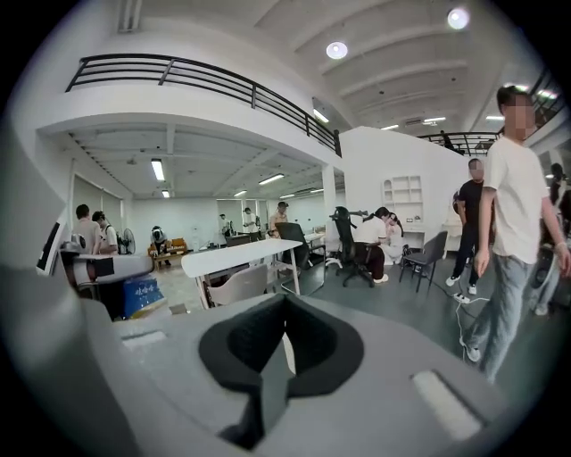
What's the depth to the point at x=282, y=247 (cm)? Around 138.9 cm
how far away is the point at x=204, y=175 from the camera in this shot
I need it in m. Around 3.754 m
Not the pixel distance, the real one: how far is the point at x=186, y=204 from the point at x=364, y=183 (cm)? Around 679.5 cm
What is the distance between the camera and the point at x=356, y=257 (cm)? Around 174.5 cm
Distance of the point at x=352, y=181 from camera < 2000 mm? No
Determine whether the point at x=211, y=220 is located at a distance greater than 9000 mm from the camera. No
